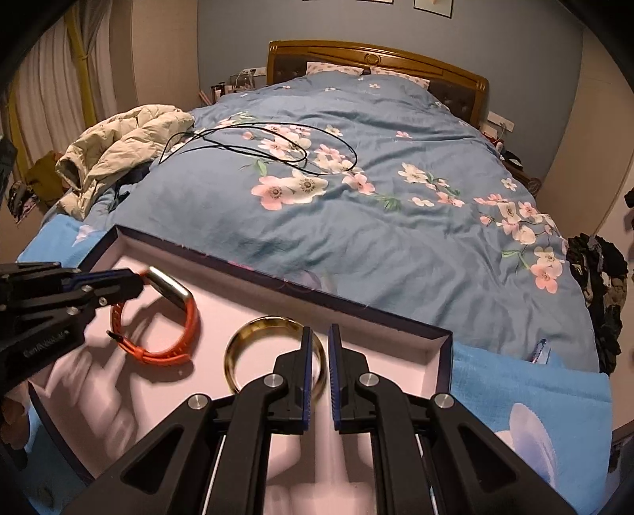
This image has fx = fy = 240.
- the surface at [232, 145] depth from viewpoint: 43 cm
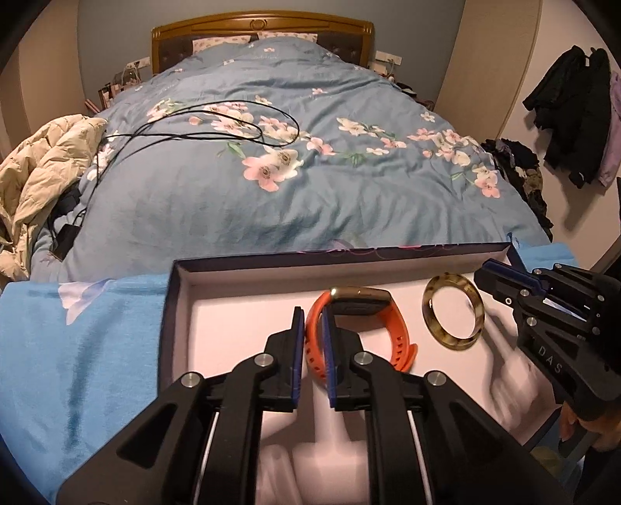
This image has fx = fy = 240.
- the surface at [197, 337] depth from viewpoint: 13 cm
